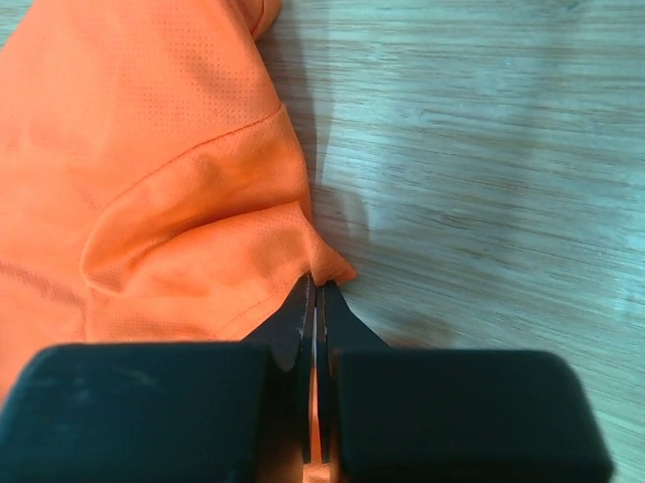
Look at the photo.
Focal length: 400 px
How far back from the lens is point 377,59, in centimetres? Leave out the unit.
11.3
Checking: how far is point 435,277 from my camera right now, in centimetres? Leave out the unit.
12.7
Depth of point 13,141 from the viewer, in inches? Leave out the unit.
5.6
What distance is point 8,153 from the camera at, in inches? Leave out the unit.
5.7
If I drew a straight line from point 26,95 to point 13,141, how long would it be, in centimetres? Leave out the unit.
1.8
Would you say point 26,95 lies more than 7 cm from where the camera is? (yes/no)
yes
